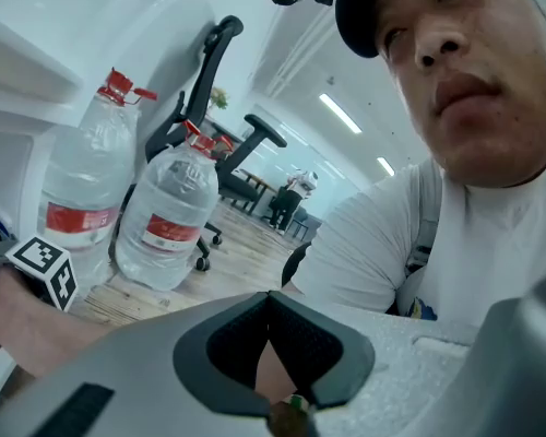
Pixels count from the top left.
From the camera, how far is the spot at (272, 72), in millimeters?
2589mm
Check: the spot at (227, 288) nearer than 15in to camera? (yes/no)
no
